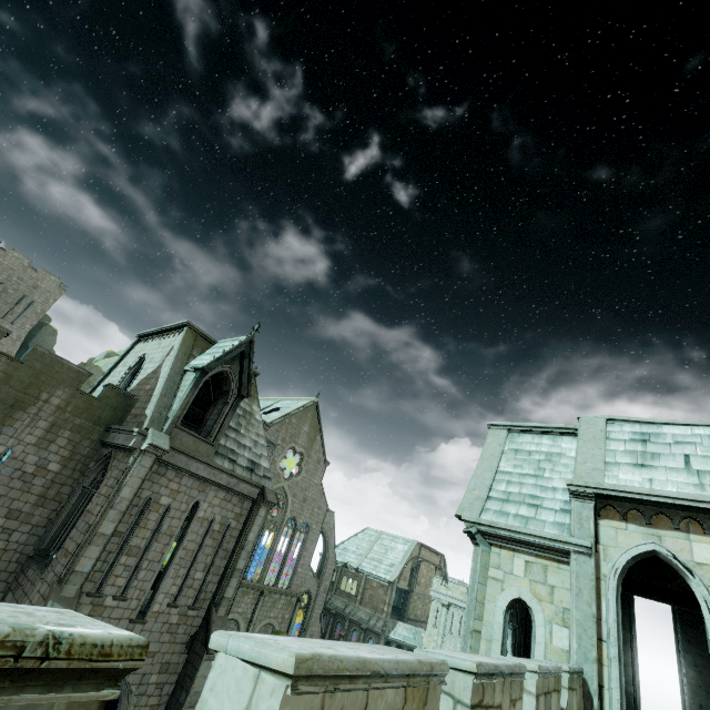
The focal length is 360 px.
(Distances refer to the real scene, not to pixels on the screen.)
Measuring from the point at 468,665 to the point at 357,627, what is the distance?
5185 centimetres

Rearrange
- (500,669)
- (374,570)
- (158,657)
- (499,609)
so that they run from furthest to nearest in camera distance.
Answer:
(374,570)
(158,657)
(499,609)
(500,669)

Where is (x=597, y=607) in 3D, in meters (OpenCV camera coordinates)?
(6.27, 6.53, 9.19)

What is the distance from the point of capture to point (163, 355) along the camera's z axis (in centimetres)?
1855

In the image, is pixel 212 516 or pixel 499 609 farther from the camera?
pixel 212 516

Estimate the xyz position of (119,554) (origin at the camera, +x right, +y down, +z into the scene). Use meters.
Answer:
(-9.13, 7.71, 13.74)

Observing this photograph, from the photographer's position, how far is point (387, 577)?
4725cm

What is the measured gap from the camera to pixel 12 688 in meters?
0.99

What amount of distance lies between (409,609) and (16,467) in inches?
1992

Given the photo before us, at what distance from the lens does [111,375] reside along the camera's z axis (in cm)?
2167

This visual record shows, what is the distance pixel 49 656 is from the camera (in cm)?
105

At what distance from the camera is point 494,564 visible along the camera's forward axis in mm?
10953

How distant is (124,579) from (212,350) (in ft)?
34.0

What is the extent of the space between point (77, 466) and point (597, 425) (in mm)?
20844

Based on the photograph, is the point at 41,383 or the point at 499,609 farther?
the point at 41,383

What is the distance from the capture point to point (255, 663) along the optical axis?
6.23 ft

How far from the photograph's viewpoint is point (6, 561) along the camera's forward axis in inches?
536

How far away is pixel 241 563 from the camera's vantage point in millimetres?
17109

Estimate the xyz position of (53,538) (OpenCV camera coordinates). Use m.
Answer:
(-12.12, 7.39, 14.29)

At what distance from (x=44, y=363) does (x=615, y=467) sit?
843 inches

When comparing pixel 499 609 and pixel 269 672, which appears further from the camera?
pixel 499 609

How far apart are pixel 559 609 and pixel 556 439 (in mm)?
5819

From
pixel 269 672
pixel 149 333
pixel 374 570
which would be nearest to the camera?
pixel 269 672
